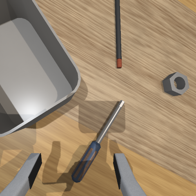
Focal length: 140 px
Operator: Report the depth value at the screwdriver at <93, 149>. Round it. Spell it out.
Robot: Seven inches
Operator: Identify whichever of the bin at <10, 65> and the surface at <125, 138> lies farther from the camera.
Robot: The surface at <125, 138>
Operator: Quick one: depth of the nut at <179, 82>? Round it. Spell it out.
Robot: Ten inches
Operator: Judging from the image, how far is the surface at <11, 144> from the bin at <10, 65>? Round it. Spell it out.
Robot: Four inches
Operator: how far between the surface at <26, 28> and the nut at <179, 82>
Round it. Spell it out.
Robot: Ten inches
Operator: The surface at <26, 28> and the surface at <144, 83>: which of them is farther from the lens?
Robot: The surface at <144, 83>
Operator: Which is closer to where the photo was taken from, the surface at <137, 93> or the surface at <11, 144>?
Robot: The surface at <11, 144>
